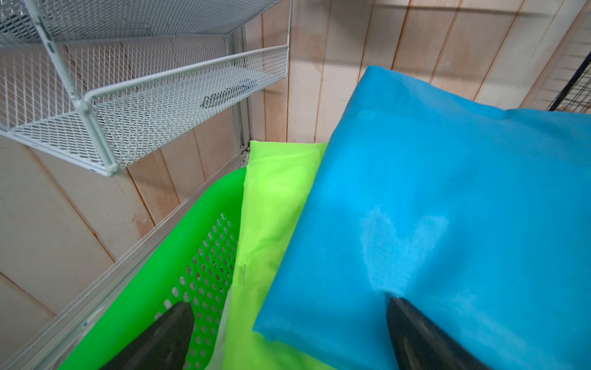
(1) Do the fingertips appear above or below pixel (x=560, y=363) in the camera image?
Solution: The fingertips appear above pixel (x=560, y=363) in the camera image.
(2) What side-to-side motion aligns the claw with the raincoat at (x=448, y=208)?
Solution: The side offset from the fingertips to the raincoat at (x=448, y=208) works out to 7.9 centimetres to the right.
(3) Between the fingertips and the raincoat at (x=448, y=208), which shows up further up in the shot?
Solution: In the shot, the raincoat at (x=448, y=208) appears further up.
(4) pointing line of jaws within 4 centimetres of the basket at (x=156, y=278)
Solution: nope
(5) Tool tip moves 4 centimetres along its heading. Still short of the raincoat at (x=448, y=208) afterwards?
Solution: nope
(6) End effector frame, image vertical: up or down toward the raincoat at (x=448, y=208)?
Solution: From the wrist cam's viewpoint, getting the tool on the raincoat at (x=448, y=208) means going up.
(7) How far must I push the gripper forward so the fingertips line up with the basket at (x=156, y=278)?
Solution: The approach-axis offset between the TCP and the basket at (x=156, y=278) is 1.9 centimetres.
